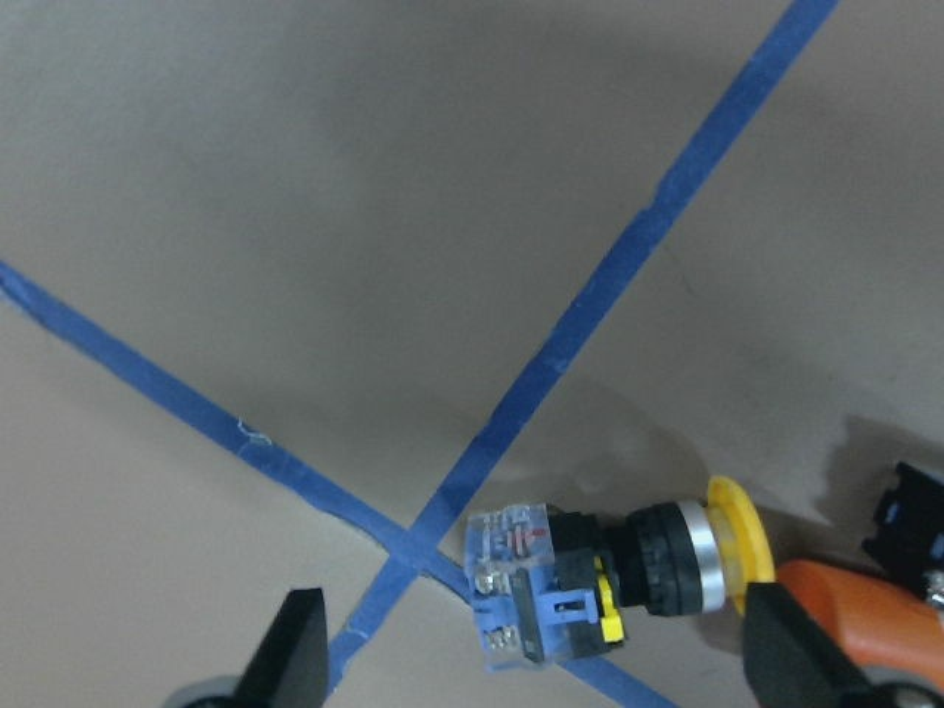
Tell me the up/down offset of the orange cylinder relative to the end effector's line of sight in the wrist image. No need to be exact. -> Down by 1 cm
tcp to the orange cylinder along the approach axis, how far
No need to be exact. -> 1 cm
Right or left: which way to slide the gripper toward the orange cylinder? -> Right
